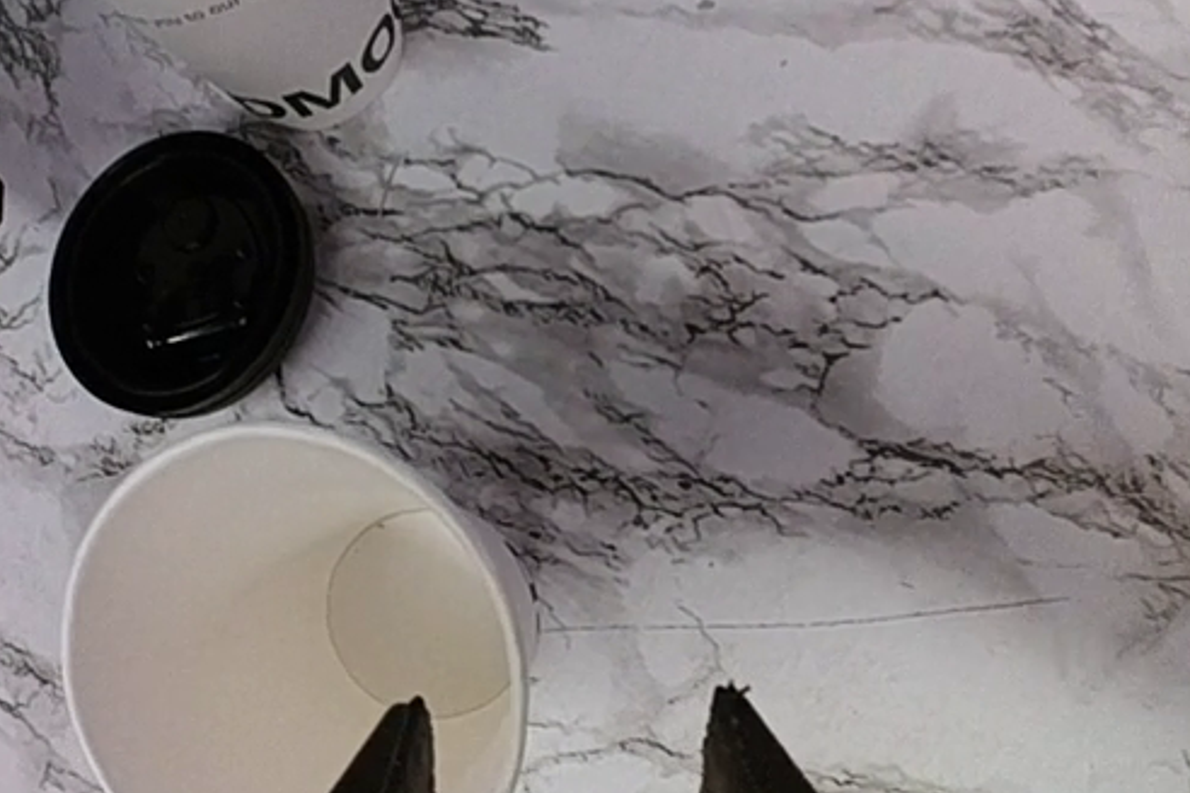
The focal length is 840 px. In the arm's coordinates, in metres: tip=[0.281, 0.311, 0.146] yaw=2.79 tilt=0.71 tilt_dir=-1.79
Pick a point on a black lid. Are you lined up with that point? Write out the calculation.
Black lid: at (182, 264)
Spot straight below the gripper: (616, 620)
Offset right in the image ~ -0.133 m
Offset up in the image ~ 0.105 m
Image right, in the arm's axes = (cos(yaw), sin(yaw)) = (cos(2.79), sin(2.79)) = (-0.939, 0.344)
Image up, in the arm's axes = (-sin(yaw), cos(yaw)) = (-0.344, -0.939)
Move = offset right * image right + offset up * image up = -0.133 * (-0.939, 0.344) + 0.105 * (-0.344, -0.939) = (0.089, -0.144) m
Goal = tip + move = (0.281, 0.311) + (0.089, -0.144) = (0.370, 0.167) m
Distance to move = sqrt(0.089**2 + (-0.144)**2) = 0.169 m
Lined up (within 0.02 m)? 0.169 >= 0.02, so no
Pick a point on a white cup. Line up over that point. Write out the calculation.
White cup: at (274, 583)
Spot straight below the gripper: (616, 620)
Offset right in the image ~ -0.084 m
Offset up in the image ~ 0.011 m
Image right, in the arm's axes = (cos(yaw), sin(yaw)) = (cos(2.79), sin(2.79)) = (-0.939, 0.344)
Image up, in the arm's axes = (-sin(yaw), cos(yaw)) = (-0.344, -0.939)
Move = offset right * image right + offset up * image up = -0.084 * (-0.939, 0.344) + 0.011 * (-0.344, -0.939) = (0.075, -0.039) m
Goal = tip + move = (0.281, 0.311) + (0.075, -0.039) = (0.356, 0.272) m
Distance to move = sqrt(0.075**2 + (-0.039)**2) = 0.085 m
Already lined up (within 0.02 m)? 0.085 >= 0.02, so no
